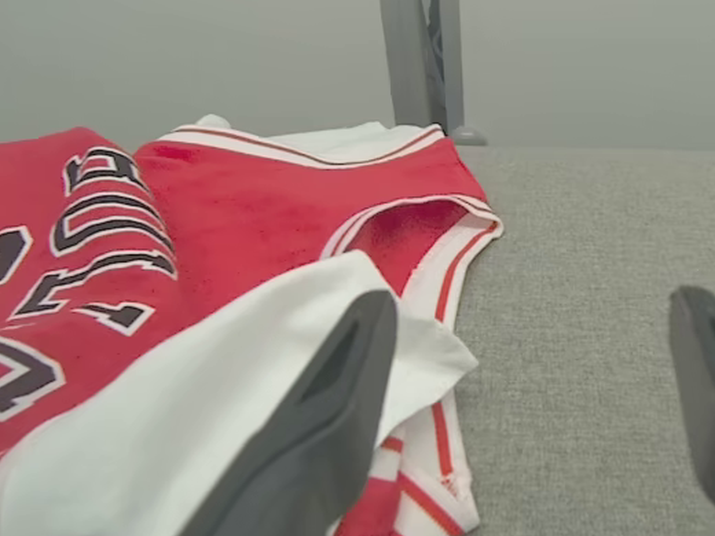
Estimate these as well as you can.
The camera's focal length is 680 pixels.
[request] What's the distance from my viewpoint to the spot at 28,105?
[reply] 30.7 inches.
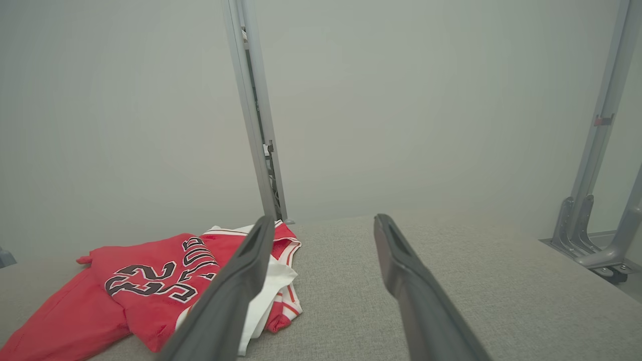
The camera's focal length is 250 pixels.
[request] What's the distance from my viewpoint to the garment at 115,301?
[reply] 11.9 inches.
